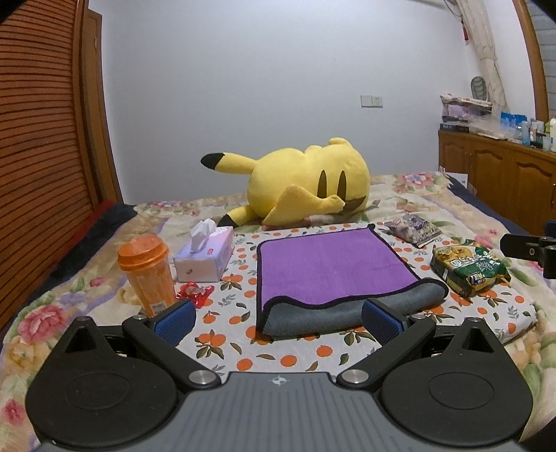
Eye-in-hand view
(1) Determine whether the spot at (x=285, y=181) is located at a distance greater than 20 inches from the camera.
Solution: Yes.
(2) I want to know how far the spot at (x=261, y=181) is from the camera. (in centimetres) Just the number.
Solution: 73.8
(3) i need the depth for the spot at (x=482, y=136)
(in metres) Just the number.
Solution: 1.178
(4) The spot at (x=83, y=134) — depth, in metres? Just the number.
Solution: 0.696
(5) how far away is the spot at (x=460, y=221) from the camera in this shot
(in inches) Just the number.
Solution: 26.8
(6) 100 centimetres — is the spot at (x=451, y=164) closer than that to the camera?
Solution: No.
